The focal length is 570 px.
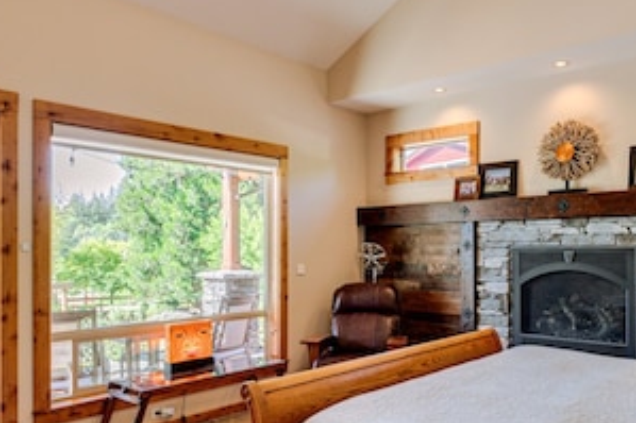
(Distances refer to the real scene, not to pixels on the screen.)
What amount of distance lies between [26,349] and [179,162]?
1718 millimetres

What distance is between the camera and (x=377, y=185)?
236 inches

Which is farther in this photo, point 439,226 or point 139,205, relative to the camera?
point 439,226

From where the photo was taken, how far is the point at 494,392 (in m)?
2.40

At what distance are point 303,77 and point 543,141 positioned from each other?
2306 mm

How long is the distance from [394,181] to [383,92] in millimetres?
963

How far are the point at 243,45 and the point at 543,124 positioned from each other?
264cm

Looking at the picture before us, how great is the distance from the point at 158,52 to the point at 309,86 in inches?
61.7

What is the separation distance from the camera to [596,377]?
8.60 feet

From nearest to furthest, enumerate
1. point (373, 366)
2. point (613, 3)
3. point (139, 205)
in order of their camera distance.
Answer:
point (373, 366), point (613, 3), point (139, 205)

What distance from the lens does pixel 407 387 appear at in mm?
2470

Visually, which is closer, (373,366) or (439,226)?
(373,366)

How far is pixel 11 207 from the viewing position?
375 centimetres

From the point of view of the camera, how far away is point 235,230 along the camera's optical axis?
5.18 metres

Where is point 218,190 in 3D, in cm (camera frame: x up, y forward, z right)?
(17, 505, -83)

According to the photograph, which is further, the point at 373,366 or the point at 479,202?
the point at 479,202

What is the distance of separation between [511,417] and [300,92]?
4.03m

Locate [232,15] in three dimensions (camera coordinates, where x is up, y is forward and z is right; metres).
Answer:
(1.55, 4.73, -0.65)

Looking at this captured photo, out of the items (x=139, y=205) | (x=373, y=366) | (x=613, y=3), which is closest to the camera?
(x=373, y=366)

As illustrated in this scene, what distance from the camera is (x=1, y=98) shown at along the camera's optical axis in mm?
3723

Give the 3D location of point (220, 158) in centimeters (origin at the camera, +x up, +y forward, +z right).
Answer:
(43, 485, -78)

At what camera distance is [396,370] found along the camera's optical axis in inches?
106

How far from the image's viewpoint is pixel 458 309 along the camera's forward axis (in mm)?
5185
